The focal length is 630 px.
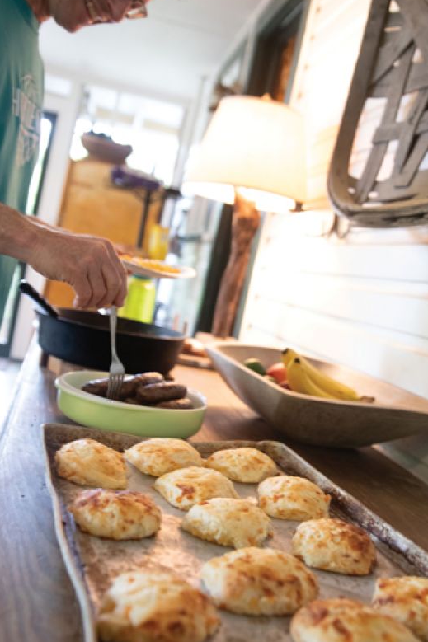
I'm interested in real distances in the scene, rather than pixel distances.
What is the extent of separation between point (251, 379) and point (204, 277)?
2915mm

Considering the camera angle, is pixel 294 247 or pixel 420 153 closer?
pixel 420 153

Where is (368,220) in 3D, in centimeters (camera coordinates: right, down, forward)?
(42, -27, 169)

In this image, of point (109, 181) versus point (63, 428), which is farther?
point (109, 181)

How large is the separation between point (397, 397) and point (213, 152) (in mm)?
1261

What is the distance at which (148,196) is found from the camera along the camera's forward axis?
19.2ft

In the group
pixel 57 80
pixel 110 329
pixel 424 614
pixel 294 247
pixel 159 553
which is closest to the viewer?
pixel 424 614

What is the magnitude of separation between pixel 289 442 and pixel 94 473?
67cm

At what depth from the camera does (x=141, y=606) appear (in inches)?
22.8

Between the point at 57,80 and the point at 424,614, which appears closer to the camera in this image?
the point at 424,614

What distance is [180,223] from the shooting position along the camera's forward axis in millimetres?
5816

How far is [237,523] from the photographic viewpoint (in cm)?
83

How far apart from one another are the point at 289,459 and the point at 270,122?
1543 mm

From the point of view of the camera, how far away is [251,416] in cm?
170

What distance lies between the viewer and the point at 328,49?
292cm

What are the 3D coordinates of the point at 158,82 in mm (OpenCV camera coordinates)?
(-577, -2505, 6642)

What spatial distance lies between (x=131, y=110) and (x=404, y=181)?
617 cm

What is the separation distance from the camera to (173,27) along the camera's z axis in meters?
4.94

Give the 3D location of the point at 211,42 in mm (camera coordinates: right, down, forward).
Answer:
(-18, -2292, 5168)

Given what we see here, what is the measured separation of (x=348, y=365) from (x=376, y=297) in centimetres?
26

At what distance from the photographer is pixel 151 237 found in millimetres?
5891

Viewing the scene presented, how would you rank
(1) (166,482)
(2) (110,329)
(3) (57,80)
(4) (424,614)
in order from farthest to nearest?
(3) (57,80)
(2) (110,329)
(1) (166,482)
(4) (424,614)

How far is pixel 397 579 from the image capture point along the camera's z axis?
0.72m
